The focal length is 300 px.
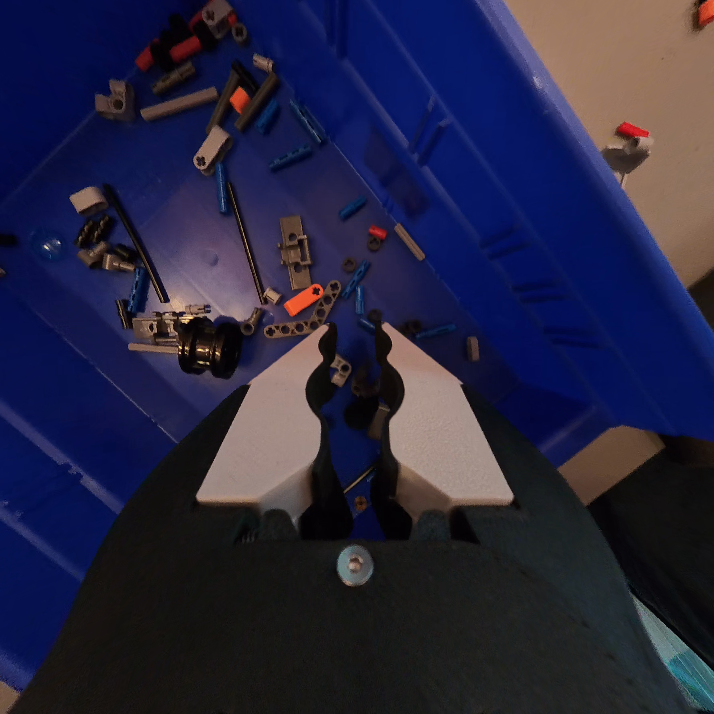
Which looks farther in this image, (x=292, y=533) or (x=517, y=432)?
(x=517, y=432)

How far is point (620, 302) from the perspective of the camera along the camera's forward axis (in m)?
0.09

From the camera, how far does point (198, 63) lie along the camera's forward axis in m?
0.15

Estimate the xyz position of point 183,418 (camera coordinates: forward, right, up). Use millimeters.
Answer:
(179, -104, -37)

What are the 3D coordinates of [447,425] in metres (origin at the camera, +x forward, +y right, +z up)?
(0.080, 0.024, -0.018)

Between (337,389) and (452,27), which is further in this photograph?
(337,389)

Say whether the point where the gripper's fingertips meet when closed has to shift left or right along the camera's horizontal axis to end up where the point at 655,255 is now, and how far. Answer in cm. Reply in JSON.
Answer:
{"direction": "right", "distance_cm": 7.5}

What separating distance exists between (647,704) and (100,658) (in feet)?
0.23

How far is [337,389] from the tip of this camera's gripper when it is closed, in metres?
0.05

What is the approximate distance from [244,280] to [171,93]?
0.10m

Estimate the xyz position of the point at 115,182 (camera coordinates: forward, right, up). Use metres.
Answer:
(0.157, -0.127, 0.092)

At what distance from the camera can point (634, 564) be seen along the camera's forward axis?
10.48 inches

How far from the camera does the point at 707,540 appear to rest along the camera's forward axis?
210 mm

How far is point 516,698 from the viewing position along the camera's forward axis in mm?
37

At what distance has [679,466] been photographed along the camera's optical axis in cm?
22.1

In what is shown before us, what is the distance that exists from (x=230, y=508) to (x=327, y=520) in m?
0.13

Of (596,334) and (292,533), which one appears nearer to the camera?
(292,533)

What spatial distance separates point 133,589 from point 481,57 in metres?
0.13

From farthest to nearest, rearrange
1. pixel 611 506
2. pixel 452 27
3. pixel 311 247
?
1. pixel 611 506
2. pixel 311 247
3. pixel 452 27

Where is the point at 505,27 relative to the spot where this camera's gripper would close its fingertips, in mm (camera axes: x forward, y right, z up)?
(-86, 33, 57)

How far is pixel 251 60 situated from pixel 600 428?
248mm

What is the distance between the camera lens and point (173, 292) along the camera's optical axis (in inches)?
6.61

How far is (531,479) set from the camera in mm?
66

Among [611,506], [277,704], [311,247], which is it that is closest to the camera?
[277,704]

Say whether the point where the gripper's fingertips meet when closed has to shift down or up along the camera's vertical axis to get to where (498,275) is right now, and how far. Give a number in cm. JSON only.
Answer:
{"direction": "up", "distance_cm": 2.0}

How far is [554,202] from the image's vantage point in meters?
0.09

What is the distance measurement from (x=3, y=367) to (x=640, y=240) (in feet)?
0.79
